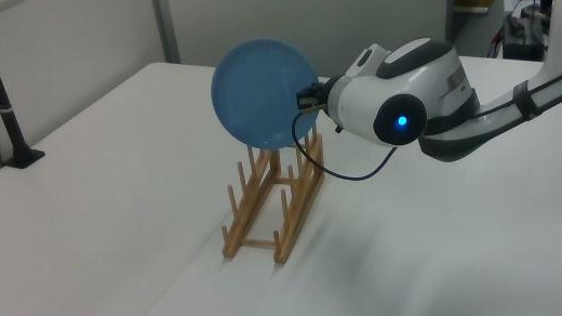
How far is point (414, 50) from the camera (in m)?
0.891
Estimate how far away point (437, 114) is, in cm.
91.5
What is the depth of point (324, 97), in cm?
103.1
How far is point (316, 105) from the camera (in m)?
1.072
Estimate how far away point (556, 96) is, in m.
0.889
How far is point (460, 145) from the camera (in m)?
0.936
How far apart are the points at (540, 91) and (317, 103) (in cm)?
35.2
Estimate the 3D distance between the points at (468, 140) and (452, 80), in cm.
8.9
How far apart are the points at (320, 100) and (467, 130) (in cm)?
25.0
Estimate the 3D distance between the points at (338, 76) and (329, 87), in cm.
2.9
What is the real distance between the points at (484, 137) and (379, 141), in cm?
16.5
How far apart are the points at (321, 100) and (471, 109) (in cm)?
24.6
